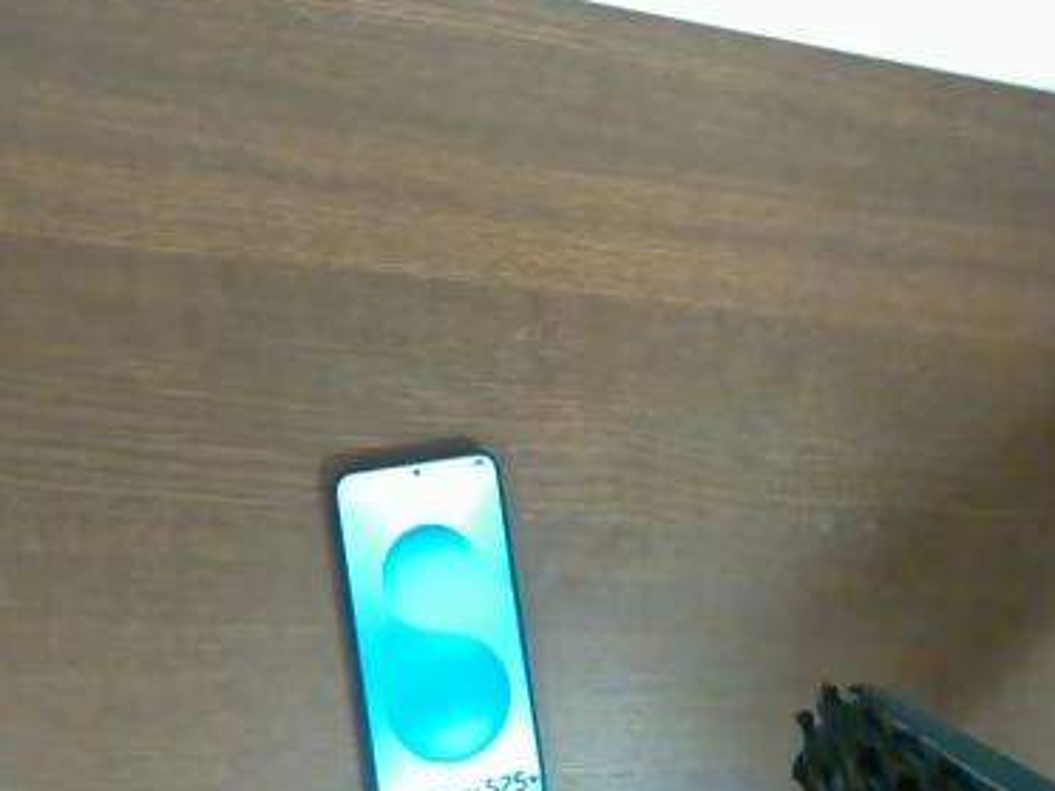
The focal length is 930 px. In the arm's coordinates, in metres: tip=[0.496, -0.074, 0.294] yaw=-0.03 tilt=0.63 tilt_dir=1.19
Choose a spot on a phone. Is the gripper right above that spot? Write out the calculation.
Phone: at (418, 511)
Where the gripper would land: (222, 573)
Gap right in the picture ≈ 0.081 m
Gap up in the picture ≈ 0.026 m
Picture right, in the arm's axes = (cos(yaw), sin(yaw)) = (cos(-0.03), sin(-0.03)) = (1.000, -0.030)
Picture up, in the arm's axes = (-sin(yaw), cos(yaw)) = (0.030, 1.000)
Move = gap right · picture right + gap up · picture up = 0.081 · (1.000, -0.030) + 0.026 · (0.030, 1.000) = (0.082, 0.024) m
Goal = tip + move = (0.496, -0.074) + (0.082, 0.024) = (0.578, -0.050) m
Distance to move = √(0.082² + 0.024²) = 0.085 m
Lined up (within 0.02 m)? 0.085 ≥ 0.02, so no
